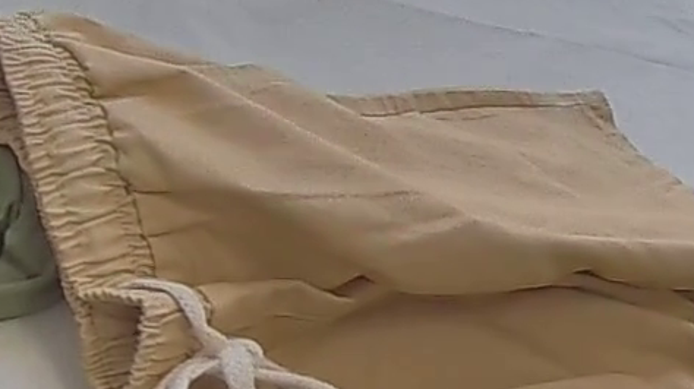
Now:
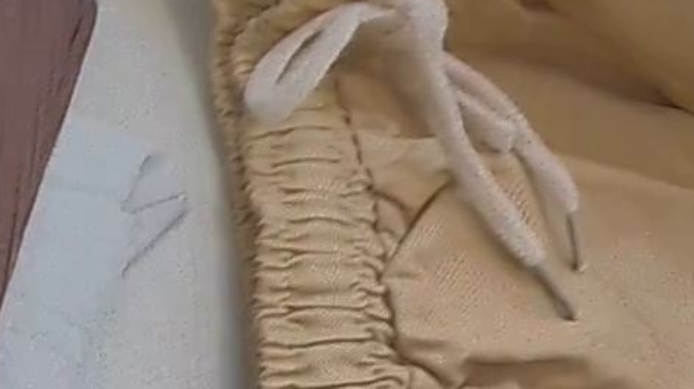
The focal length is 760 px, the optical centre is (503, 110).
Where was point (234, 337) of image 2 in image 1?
out of view
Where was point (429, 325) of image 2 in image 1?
out of view
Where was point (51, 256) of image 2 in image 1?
out of view
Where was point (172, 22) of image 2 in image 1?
out of view
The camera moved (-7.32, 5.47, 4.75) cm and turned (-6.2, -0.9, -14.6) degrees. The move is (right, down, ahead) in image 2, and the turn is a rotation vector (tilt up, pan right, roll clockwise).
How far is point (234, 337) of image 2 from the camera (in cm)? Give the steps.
Match in image 1: out of view, so can't triangulate
Depth ≈ 14.4 cm
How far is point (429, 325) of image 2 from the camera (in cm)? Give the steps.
Match in image 1: out of view, so can't triangulate
Depth ≈ 16.2 cm
